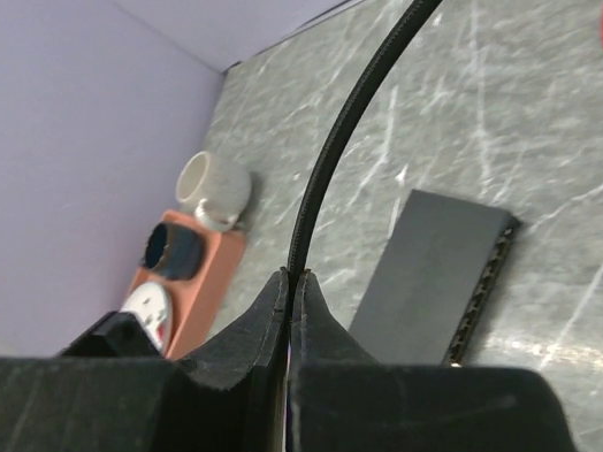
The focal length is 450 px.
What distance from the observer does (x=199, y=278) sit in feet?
2.19

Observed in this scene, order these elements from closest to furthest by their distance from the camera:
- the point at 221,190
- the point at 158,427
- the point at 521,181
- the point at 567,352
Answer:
the point at 158,427 → the point at 567,352 → the point at 521,181 → the point at 221,190

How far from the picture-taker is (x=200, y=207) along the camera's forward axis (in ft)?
1.99

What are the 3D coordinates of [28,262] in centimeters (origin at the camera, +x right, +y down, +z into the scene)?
(-43.7, 5.9, 72.6)

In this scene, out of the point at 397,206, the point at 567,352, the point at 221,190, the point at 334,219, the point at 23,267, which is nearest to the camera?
the point at 567,352

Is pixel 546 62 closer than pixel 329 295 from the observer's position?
Yes

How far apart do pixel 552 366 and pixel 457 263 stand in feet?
0.32

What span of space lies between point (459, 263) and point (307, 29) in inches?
20.75

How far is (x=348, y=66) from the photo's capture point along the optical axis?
2.014 ft

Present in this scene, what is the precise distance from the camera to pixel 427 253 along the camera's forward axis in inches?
15.04

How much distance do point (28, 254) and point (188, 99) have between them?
41.0cm

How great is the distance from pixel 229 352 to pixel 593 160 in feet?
1.14

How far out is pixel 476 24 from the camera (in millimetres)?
467

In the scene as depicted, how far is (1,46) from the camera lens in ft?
2.33

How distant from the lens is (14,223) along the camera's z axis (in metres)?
0.71

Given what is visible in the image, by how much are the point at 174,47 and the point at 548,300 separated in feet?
2.70

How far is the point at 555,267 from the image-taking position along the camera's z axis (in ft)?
1.07

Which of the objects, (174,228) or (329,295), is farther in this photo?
(174,228)

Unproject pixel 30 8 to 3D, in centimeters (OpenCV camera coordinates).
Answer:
(-43.9, -35.3, 73.6)

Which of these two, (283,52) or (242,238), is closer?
(242,238)

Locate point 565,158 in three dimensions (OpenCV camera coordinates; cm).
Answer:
(20.7, -5.3, 34.9)

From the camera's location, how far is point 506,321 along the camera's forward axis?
0.34 meters

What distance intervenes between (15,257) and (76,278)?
0.10 metres
